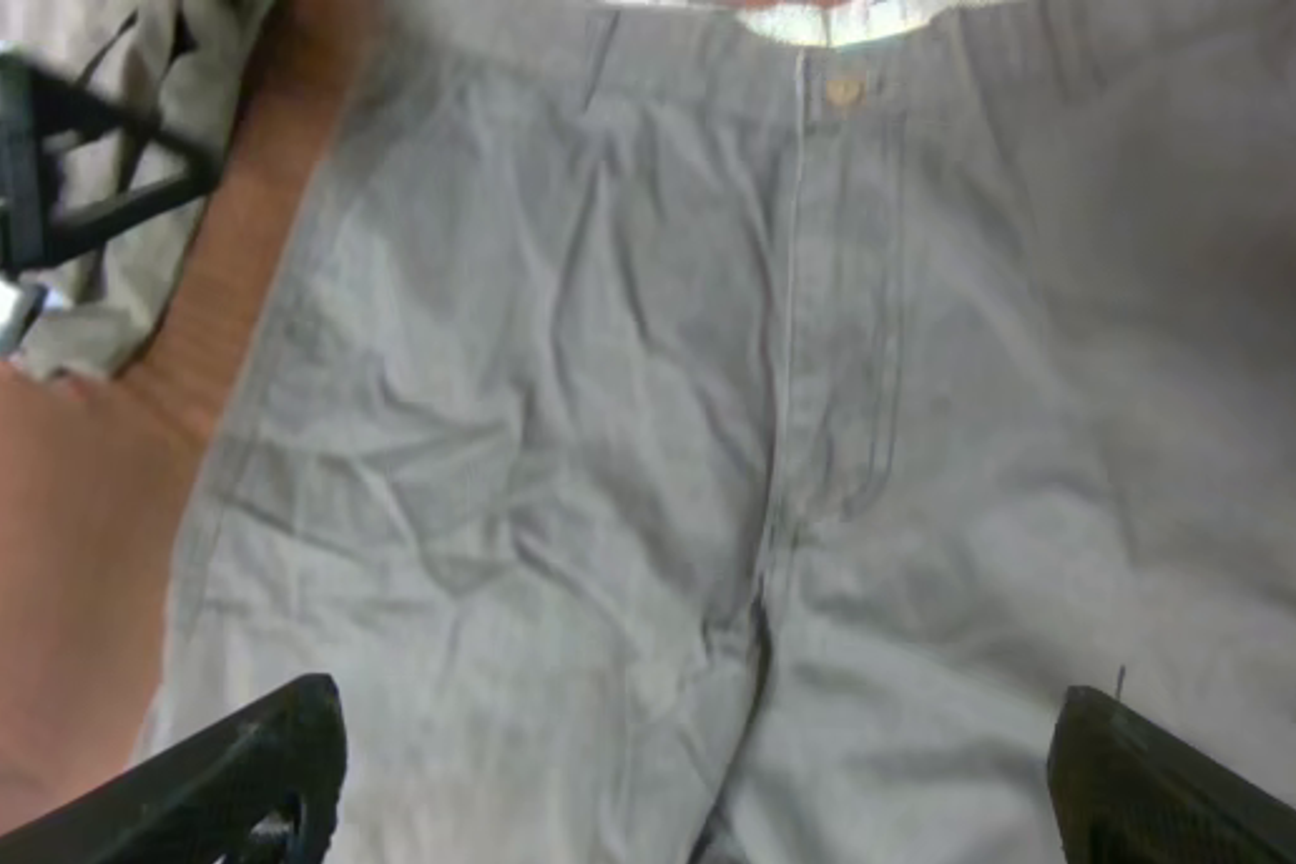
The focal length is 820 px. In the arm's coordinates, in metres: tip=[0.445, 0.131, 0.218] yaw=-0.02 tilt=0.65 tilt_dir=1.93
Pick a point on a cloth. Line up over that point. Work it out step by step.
Cloth: at (882, 385)
Going straight down, the gripper lands at: (859, 641)
Gap right in the picture ≈ 0.011 m
Gap up in the picture ≈ 0.098 m
Picture right, in the arm's axes = (cos(yaw), sin(yaw)) = (cos(-0.02), sin(-0.02)) = (1.000, -0.020)
Picture up, in the arm's axes = (-sin(yaw), cos(yaw)) = (0.020, 1.000)
Move = gap right · picture right + gap up · picture up = 0.011 · (1.000, -0.020) + 0.098 · (0.020, 1.000) = (0.013, 0.098) m
New position = tip + move = (0.445, 0.131) + (0.013, 0.098) = (0.458, 0.229) m
Length of the move = √(0.013² + 0.098²) = 0.099 m
Lined up already (within 0.02 m)? 0.099 ≥ 0.02, so no
